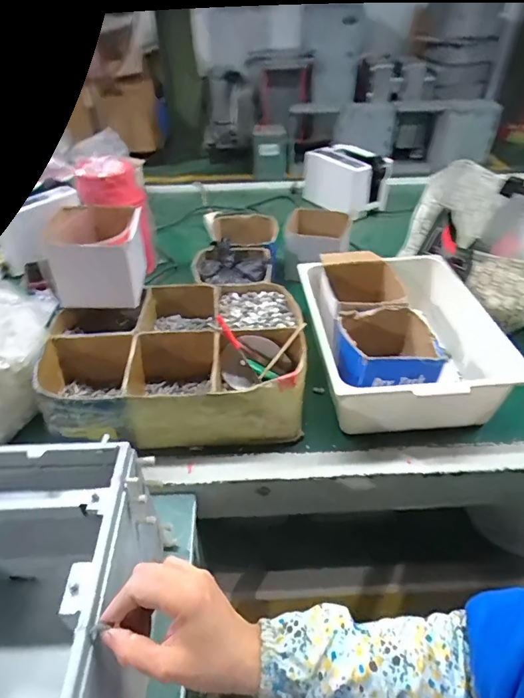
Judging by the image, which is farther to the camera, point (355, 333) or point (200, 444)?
point (355, 333)

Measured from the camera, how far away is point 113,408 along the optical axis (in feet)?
2.025

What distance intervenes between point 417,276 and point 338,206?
59.5cm

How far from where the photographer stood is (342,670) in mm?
321

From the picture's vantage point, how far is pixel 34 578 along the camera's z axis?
21.68 inches

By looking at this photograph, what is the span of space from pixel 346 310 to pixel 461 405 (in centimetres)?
23.5

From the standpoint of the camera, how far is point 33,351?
26.40 inches

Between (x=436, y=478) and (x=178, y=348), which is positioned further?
(x=178, y=348)

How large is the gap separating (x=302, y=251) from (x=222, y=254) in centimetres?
19.1

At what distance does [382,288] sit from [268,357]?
0.280m

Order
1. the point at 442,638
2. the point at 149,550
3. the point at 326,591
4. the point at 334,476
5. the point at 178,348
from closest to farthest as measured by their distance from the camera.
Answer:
the point at 442,638
the point at 149,550
the point at 334,476
the point at 178,348
the point at 326,591

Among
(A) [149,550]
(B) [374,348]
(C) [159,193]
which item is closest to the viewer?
(A) [149,550]

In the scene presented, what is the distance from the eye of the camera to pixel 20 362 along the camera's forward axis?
650mm

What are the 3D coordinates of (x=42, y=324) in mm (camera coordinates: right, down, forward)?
(-357, -40, 728)

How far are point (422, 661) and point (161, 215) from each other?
1333mm

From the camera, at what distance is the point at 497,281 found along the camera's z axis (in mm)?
818

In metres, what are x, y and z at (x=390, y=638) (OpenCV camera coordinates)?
(0.096, 0.218, 0.336)

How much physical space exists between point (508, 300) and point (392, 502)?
427 mm

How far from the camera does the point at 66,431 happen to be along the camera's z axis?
25.49 inches

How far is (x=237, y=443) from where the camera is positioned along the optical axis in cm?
68.2

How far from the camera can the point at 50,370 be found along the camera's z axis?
2.366 ft

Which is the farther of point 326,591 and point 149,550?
point 326,591

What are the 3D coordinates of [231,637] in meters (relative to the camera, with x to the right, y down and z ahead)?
(-0.022, 0.208, 0.322)
